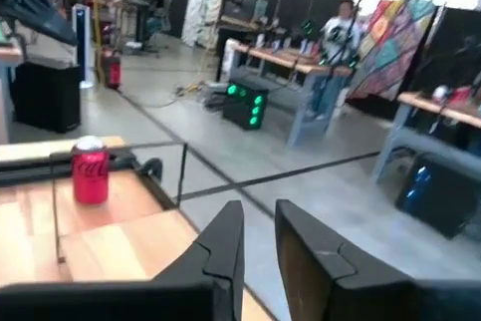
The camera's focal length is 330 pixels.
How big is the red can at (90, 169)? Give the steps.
Actual span ≈ 12.9 cm
Edges: (90, 136), (90, 203)
Span in pixels = 203 - 136 = 67 px
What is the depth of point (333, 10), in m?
4.265
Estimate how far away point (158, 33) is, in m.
6.021
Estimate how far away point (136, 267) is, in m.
0.449
